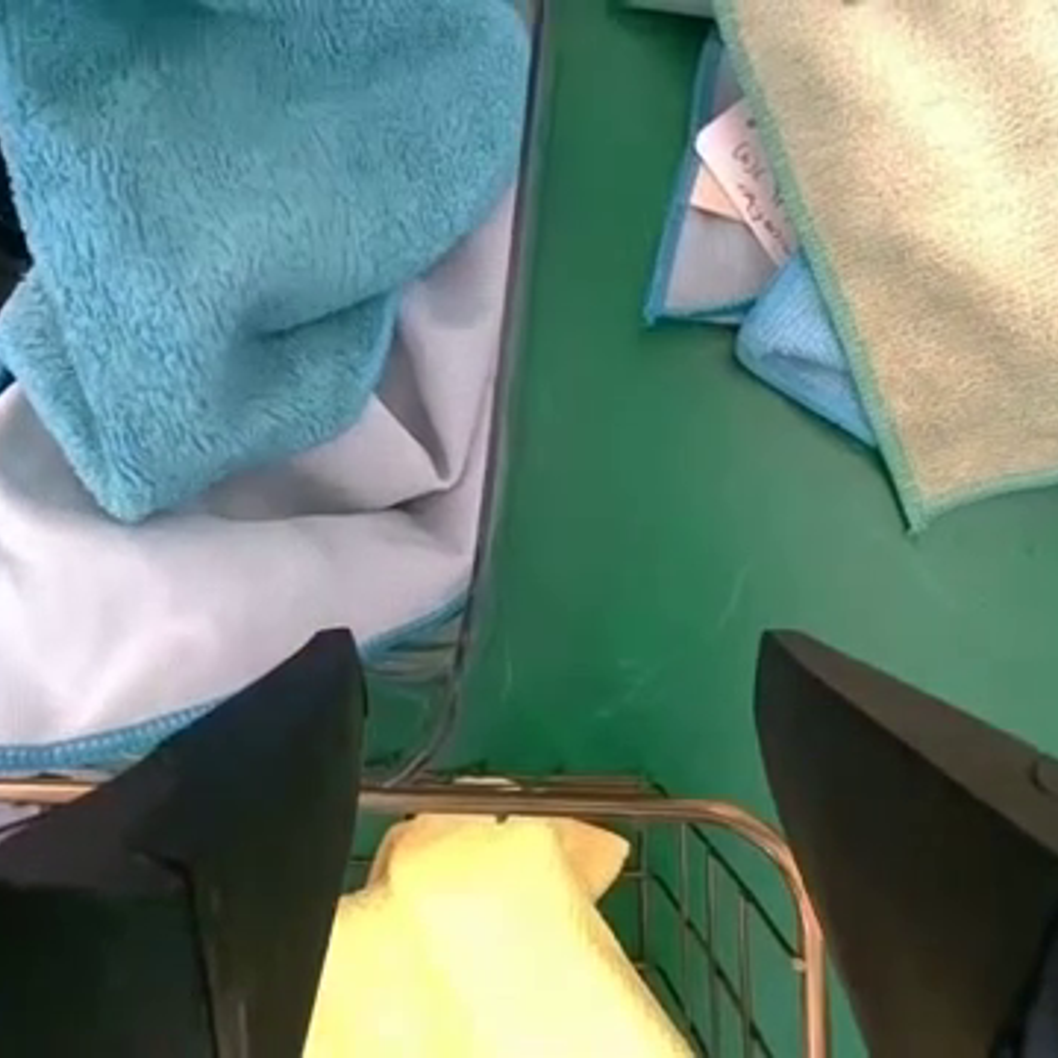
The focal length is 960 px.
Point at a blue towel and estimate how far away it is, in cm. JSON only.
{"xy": [789, 351], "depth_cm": 27.2}
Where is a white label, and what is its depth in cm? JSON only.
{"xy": [730, 151], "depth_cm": 28.0}
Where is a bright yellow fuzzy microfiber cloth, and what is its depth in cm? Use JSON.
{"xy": [477, 968], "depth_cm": 20.8}
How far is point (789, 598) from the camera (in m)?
0.291
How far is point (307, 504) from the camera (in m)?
0.243
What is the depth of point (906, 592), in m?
0.285
